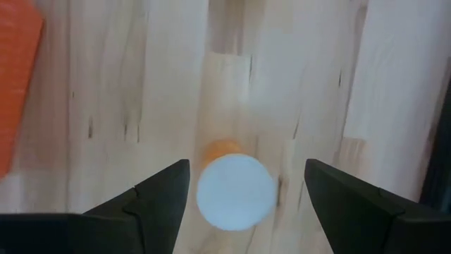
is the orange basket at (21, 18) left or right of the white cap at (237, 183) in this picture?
Left
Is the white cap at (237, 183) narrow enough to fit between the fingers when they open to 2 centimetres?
No
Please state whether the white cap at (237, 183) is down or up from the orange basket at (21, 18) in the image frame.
Down
